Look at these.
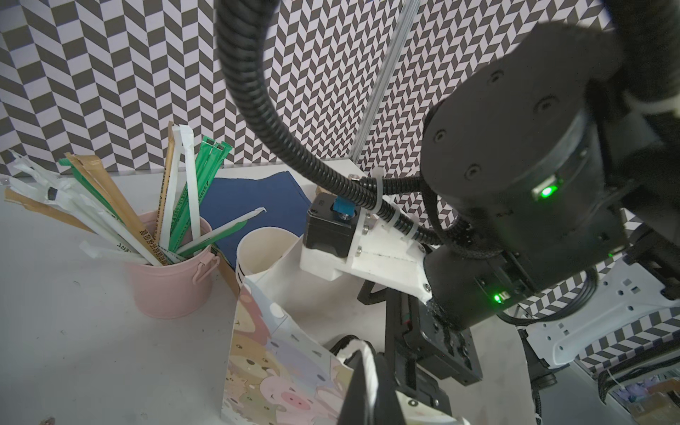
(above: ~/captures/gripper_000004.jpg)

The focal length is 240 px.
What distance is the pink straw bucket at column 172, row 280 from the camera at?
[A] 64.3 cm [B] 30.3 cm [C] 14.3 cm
[B] 30.3 cm

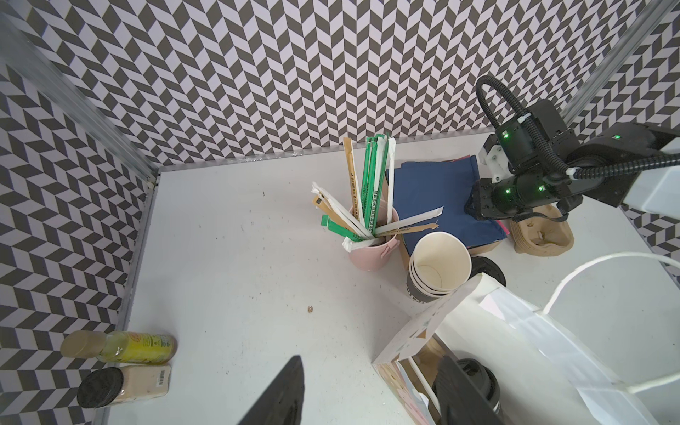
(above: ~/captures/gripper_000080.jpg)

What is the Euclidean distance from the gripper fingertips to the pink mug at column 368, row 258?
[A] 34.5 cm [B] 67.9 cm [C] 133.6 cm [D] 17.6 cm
[A] 34.5 cm

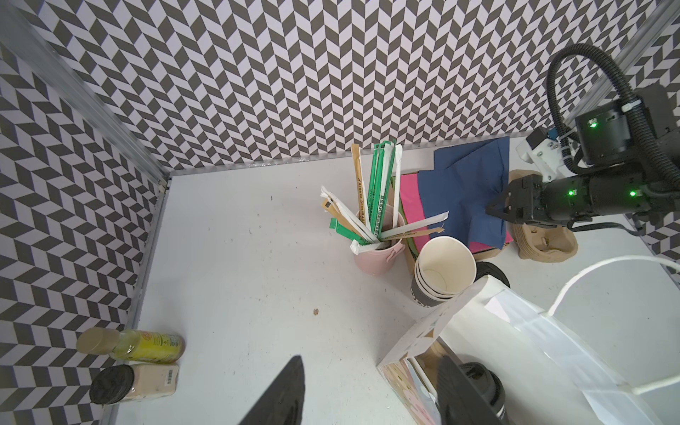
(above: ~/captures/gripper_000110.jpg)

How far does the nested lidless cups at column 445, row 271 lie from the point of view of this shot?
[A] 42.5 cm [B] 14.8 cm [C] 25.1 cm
[A] 42.5 cm

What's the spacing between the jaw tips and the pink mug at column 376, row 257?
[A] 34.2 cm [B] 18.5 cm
[A] 34.2 cm

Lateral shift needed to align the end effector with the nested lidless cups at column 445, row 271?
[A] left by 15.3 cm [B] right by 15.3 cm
[B] right by 15.3 cm

